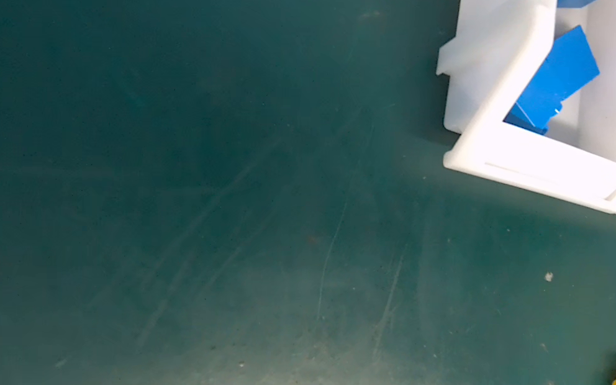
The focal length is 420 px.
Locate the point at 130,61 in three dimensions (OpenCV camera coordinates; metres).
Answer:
(-0.066, -0.048, 0.183)

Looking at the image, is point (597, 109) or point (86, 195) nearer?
point (86, 195)

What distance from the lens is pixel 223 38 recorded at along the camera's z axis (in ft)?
0.624

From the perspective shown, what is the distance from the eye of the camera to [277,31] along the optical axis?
195 mm

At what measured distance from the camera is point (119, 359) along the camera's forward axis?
0.182 metres

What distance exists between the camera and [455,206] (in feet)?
0.699

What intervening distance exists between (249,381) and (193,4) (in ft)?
0.487

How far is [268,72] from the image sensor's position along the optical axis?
0.636 feet

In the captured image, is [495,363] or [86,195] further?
[495,363]

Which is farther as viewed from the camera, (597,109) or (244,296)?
(597,109)

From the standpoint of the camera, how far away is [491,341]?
0.217 meters

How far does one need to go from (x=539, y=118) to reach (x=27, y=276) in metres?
0.217

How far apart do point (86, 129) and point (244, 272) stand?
77mm

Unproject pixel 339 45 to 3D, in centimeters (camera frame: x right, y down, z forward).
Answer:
(1.6, -6.6, 20.1)

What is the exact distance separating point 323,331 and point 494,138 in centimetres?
11.2

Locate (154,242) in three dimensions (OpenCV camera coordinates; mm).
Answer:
(-56, 17, 184)

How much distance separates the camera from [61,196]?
0.585 ft

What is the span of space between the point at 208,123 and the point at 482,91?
0.383 feet

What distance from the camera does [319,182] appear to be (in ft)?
0.649

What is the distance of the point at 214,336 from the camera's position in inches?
7.42

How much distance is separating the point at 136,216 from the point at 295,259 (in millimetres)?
63
